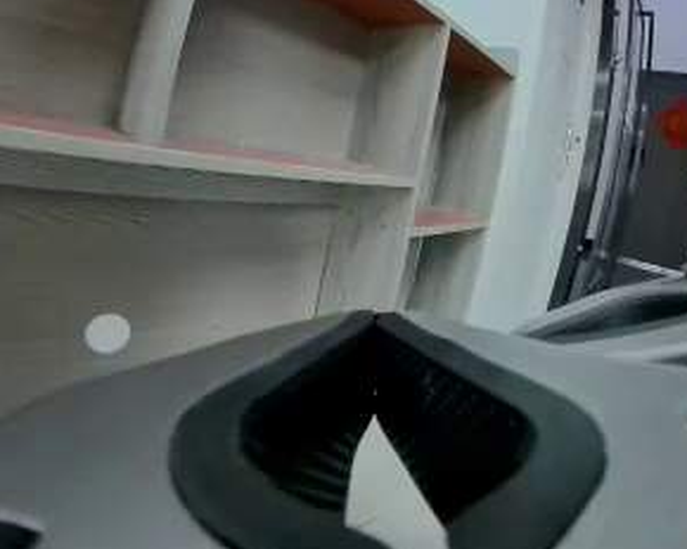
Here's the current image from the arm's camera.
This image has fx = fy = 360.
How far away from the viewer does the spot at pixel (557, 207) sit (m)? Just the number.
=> 1.667
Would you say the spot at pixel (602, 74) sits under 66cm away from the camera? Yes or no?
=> no
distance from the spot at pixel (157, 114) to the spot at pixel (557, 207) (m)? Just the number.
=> 1.925
